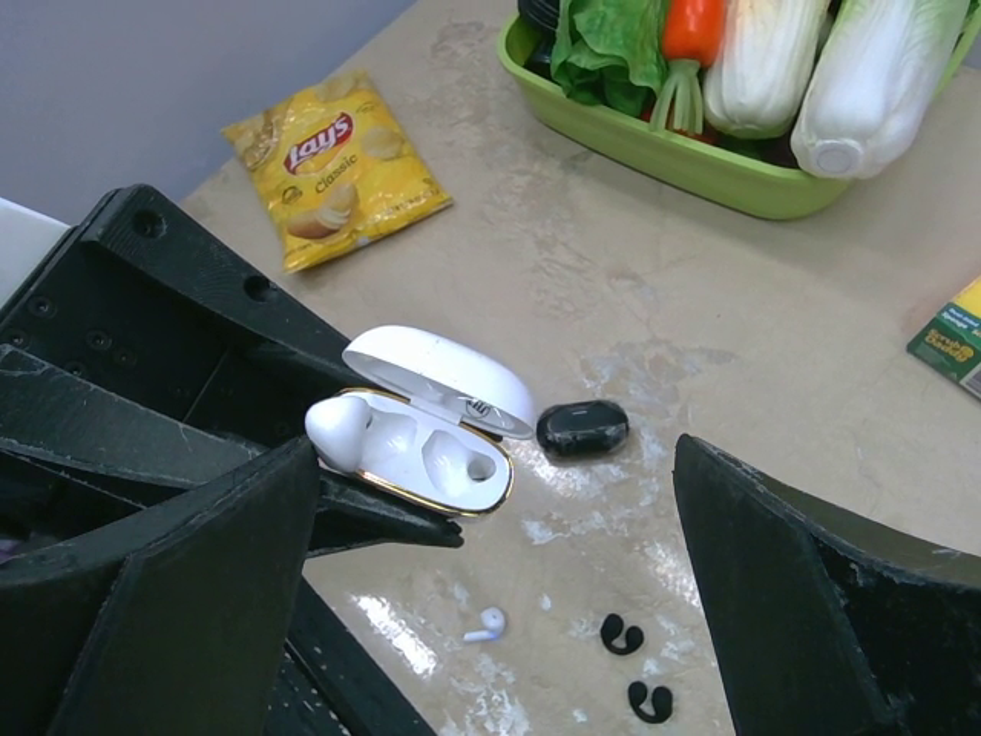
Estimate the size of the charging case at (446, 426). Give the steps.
True size ≈ 4.3 cm
Opposite edges: (350, 389), (504, 449)
Size in the image = √((504 − 350)² + (449 − 389)²) = 165 px
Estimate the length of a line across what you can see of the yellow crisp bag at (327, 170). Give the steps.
True size ≈ 16.2 cm
Opposite edges: (262, 200), (404, 135)
Size in the image = √((404 − 262)² + (200 − 135)²) = 156 px
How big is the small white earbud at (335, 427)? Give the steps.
True size ≈ 1.7 cm
Opposite edges: (327, 463), (343, 396)
Size in the image = √((343 − 327)² + (463 − 396)²) = 69 px
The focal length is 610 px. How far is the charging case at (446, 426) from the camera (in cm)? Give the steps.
Distance from the camera = focal length × true size ÷ size in the image = 610 × 4.3 ÷ 165 = 15.9 cm
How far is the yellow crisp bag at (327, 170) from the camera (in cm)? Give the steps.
Distance from the camera = focal length × true size ÷ size in the image = 610 × 16.2 ÷ 156 = 63.3 cm
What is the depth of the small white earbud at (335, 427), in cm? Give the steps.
Distance from the camera = focal length × true size ÷ size in the image = 610 × 1.7 ÷ 69 = 15.0 cm
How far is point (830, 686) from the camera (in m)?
0.079
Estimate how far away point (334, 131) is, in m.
0.620
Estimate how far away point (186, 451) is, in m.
0.152
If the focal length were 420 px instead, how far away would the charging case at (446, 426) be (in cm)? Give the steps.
Distance from the camera = focal length × true size ÷ size in the image = 420 × 4.3 ÷ 165 = 10.9 cm
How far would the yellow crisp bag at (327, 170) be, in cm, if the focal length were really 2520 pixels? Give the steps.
Distance from the camera = focal length × true size ÷ size in the image = 2520 × 16.2 ÷ 156 = 261.7 cm
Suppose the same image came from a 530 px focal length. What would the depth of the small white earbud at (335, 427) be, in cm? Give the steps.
Distance from the camera = focal length × true size ÷ size in the image = 530 × 1.7 ÷ 69 = 13.1 cm
